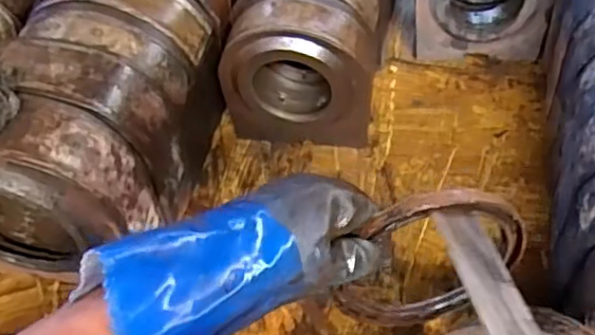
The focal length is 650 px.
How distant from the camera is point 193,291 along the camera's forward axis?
35.8cm

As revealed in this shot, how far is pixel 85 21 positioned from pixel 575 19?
72.9 centimetres

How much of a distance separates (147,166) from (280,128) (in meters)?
0.28

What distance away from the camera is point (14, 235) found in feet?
3.28

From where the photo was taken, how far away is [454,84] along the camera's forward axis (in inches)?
48.00

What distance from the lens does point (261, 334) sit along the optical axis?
927 millimetres

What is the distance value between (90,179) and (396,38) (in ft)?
2.40

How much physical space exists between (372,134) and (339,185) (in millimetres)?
729

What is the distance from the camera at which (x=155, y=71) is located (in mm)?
952

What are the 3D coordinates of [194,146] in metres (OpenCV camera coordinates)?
(-0.168, -0.034, 1.094)

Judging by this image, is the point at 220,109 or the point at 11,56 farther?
the point at 220,109

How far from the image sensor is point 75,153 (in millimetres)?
797

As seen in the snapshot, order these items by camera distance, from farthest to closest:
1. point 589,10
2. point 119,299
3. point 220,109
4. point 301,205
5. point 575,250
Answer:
point 220,109 > point 589,10 > point 575,250 > point 301,205 > point 119,299

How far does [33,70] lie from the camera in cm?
85.2

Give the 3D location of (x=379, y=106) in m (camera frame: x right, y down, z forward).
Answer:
(0.154, -0.112, 1.192)

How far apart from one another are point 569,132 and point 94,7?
720mm

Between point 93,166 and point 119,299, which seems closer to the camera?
point 119,299

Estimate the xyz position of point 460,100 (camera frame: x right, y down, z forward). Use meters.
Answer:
(0.304, -0.123, 1.188)

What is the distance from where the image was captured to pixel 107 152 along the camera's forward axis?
0.83 m

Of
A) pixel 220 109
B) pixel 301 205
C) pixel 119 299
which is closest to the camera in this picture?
pixel 119 299

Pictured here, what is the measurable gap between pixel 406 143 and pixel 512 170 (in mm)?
187

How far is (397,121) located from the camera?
3.834 ft
